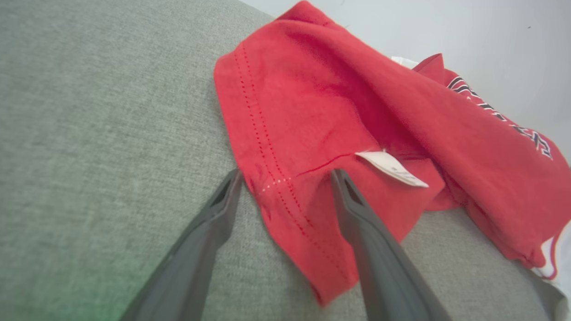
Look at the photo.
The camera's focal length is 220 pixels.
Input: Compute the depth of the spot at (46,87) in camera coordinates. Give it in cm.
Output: about 8.8cm
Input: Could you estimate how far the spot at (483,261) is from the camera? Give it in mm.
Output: about 161mm
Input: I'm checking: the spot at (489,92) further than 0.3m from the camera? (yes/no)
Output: yes
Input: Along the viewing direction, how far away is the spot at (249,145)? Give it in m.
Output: about 0.111m
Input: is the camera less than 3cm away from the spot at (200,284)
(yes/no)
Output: no
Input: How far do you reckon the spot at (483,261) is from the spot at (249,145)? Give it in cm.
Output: about 19.7cm
